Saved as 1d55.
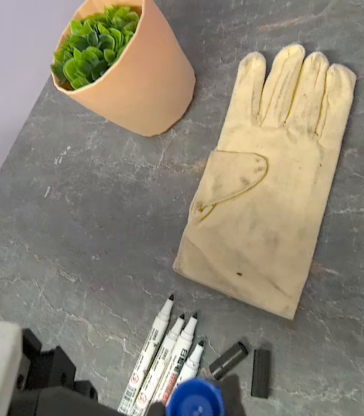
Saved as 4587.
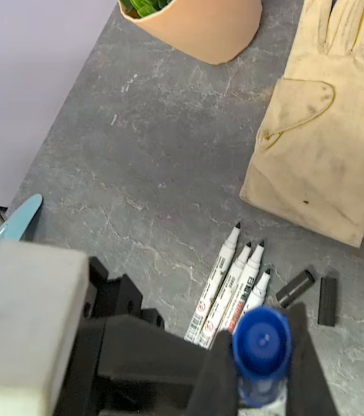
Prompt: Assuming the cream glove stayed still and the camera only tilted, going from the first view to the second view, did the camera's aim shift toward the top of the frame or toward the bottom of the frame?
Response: toward the bottom of the frame

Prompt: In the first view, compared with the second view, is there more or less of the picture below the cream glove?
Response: less

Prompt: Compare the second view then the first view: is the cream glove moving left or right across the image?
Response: left

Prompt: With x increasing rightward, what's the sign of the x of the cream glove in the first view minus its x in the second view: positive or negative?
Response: negative

